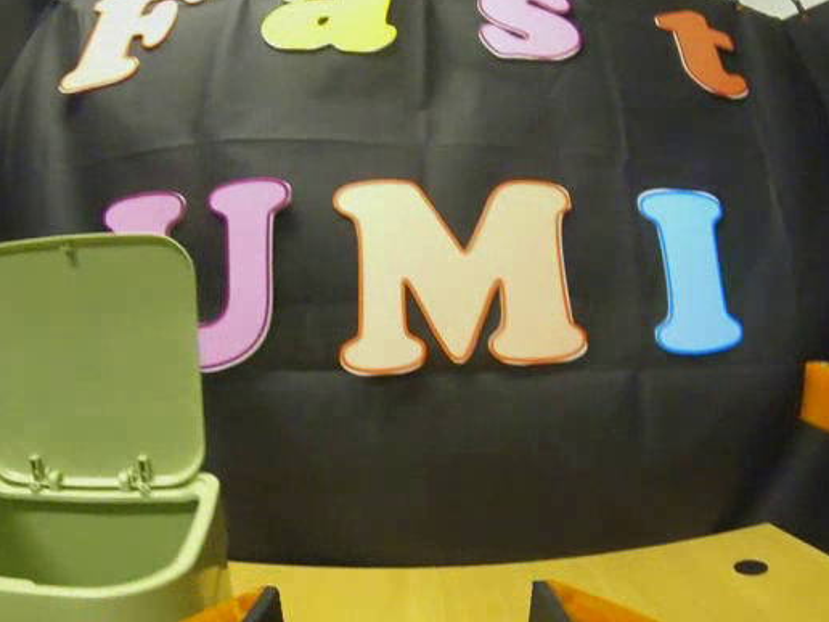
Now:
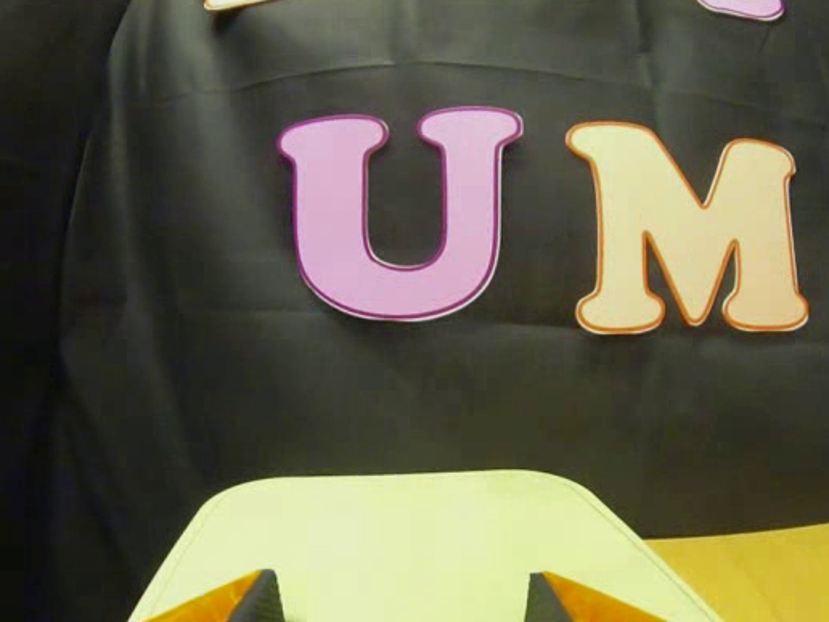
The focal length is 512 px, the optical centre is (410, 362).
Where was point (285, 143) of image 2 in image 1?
[108, 218]
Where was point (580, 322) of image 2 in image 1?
[345, 365]
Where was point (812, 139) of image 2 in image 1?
[596, 171]
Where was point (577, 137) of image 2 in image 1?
[343, 198]
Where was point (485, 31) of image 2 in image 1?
[277, 105]
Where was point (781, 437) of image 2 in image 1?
[578, 465]
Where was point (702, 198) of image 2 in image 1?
[465, 243]
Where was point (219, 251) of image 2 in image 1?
hidden
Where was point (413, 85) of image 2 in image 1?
[210, 162]
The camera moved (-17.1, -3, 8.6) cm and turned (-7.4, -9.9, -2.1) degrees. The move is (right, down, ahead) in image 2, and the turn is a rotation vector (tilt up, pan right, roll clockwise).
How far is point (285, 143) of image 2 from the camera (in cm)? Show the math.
Match in image 1: (108, 218)
Lens distortion: too large to triangulate
Estimated depth: about 59.2 cm
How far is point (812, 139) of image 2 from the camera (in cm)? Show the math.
Match in image 1: (596, 171)
Lens distortion: too large to triangulate
Estimated depth: about 49.3 cm
